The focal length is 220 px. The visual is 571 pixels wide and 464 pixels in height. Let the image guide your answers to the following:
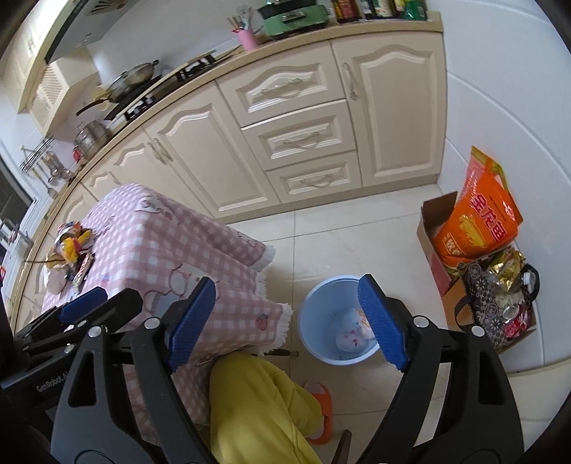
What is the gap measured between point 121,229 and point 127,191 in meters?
0.140

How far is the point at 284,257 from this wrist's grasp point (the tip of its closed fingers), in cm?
88.8

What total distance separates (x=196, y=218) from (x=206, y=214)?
843mm

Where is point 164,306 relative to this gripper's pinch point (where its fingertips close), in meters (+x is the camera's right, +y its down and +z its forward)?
(-0.147, 0.067, 0.089)

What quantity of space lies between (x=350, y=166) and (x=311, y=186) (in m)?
0.204

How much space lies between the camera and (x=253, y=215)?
1183 millimetres

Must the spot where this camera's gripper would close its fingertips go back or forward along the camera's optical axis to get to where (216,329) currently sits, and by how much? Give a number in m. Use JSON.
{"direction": "forward", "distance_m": 0.135}

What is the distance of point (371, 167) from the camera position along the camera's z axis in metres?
0.893

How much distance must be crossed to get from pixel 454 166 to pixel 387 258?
49.4cm

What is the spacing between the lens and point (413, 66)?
0.518 m

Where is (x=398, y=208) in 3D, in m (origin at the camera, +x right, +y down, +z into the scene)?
(0.523, -0.052, 0.940)

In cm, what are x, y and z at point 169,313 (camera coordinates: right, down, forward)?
(-5.0, 4.0, 7.8)

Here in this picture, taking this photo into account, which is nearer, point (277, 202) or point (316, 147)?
point (316, 147)

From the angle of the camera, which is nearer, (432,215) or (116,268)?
(116,268)

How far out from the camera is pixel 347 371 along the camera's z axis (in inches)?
24.13

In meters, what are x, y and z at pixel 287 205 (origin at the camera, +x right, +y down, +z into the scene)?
(0.000, -0.074, 1.117)

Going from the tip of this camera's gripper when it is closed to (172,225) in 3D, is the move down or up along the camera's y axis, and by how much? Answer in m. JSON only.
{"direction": "up", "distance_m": 0.028}

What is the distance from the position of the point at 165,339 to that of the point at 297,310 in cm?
82.7

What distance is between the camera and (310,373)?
2.133 ft

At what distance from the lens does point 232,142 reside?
2.711 ft

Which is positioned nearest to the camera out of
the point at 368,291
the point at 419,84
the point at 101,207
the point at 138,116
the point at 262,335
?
the point at 368,291

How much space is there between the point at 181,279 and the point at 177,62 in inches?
52.93

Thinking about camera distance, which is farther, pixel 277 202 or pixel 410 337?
pixel 277 202

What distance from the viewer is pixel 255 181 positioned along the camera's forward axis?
0.990 m

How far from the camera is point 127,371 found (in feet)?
0.507

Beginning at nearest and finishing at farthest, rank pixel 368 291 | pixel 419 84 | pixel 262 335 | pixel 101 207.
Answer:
pixel 368 291 → pixel 262 335 → pixel 101 207 → pixel 419 84

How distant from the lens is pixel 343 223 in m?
1.002
